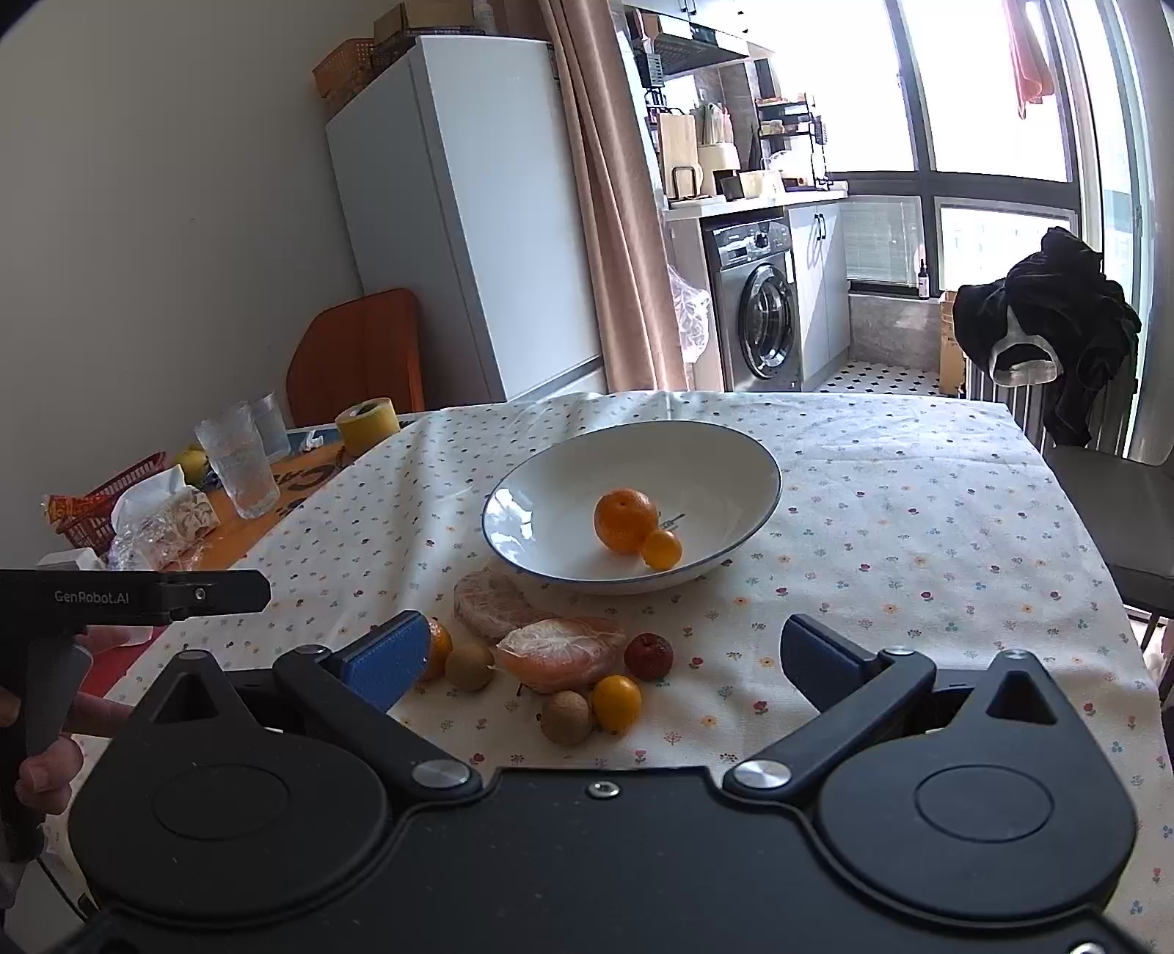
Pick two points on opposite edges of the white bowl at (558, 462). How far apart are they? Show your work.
Real span ≈ 19.8 cm
Opposite edges: (482, 529), (781, 487)
Span in the image = sqrt((781 - 482)^2 + (529 - 487)^2) = 302 px
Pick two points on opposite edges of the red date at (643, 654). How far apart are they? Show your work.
Real span ≈ 2.6 cm
Opposite edges: (626, 646), (671, 668)
Span in the image = sqrt((671 - 626)^2 + (668 - 646)^2) = 50 px
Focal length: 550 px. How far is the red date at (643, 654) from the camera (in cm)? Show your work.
Depth = focal length * real span / span in the image = 550 * 2.6 / 50 = 28.6 cm
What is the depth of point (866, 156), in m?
2.153
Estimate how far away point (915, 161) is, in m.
1.975
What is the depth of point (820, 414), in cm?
50.5
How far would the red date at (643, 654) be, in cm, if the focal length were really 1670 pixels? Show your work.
Depth = focal length * real span / span in the image = 1670 * 2.6 / 50 = 86.8 cm
